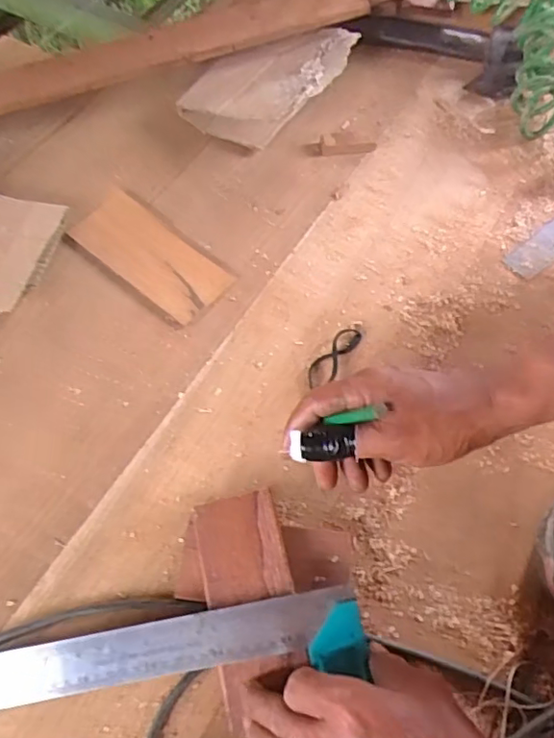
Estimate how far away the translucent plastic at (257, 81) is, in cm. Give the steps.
Opposite edges: (219, 139), (334, 27)
True size ≈ 19.2 cm
Size in pixels = √((334 − 219)² + (139 − 27)²) = 161 px
Focal length ≈ 570 px
Depth = focal length × true size / size in pixels = 570 × 19.2 / 161 = 68.0 cm
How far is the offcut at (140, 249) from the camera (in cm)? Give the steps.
Opposite edges: (91, 211), (210, 305)
True size ≈ 15.9 cm
Size in pixels = √((210 − 91)² + (305 − 211)²) = 152 px
Depth = focal length × true size / size in pixels = 570 × 15.9 / 152 = 59.6 cm
